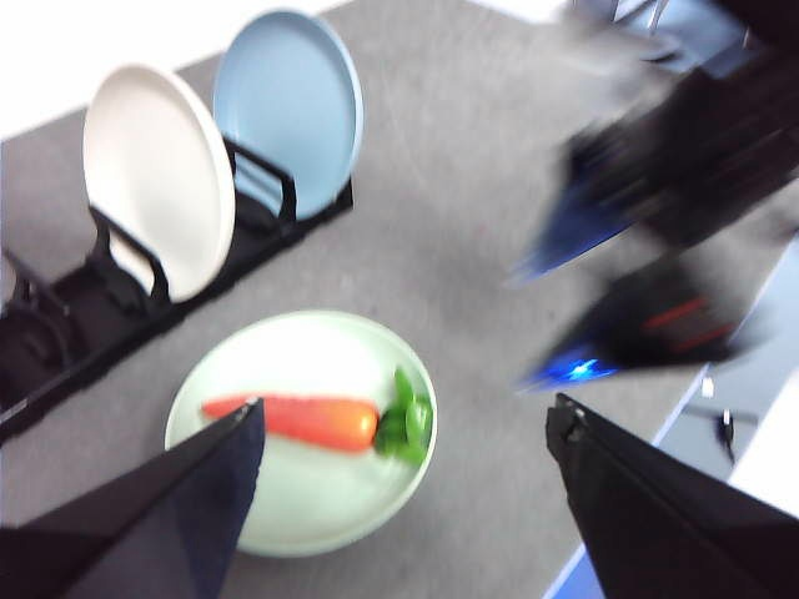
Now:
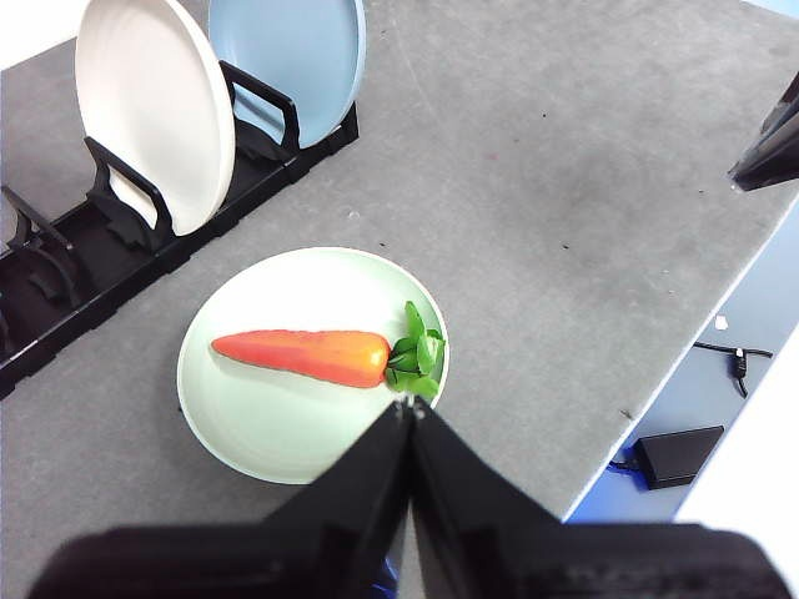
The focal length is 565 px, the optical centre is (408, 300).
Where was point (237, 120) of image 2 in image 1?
[238, 191]
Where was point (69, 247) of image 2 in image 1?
[64, 309]
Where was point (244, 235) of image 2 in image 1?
[239, 299]
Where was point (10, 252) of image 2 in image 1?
[7, 314]
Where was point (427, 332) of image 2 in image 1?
[416, 398]
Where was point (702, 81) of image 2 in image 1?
hidden
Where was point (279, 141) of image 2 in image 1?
[276, 211]
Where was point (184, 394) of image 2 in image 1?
hidden
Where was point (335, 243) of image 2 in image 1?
[327, 309]
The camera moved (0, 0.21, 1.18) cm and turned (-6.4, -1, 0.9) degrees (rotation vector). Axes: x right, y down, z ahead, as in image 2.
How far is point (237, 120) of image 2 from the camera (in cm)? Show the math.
Same point in image 1: (238, 191)
Lens distortion: small
With the camera's turn undone = (238, 191) rotated by (6.4, 1, -0.9) degrees = (242, 127)
Disparity in y = 127 − 120 = 7 px, too small to triangulate
Depth by eye ≈ 56.8 cm
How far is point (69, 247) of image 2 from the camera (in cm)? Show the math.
Same point in image 1: (64, 309)
Lens distortion: small
With the camera's turn undone = (64, 309) rotated by (6.4, 1, -0.9) degrees = (76, 251)
Disparity in x = 76 − 69 = 7 px, too small to triangulate
Depth by eye ≈ 43.8 cm
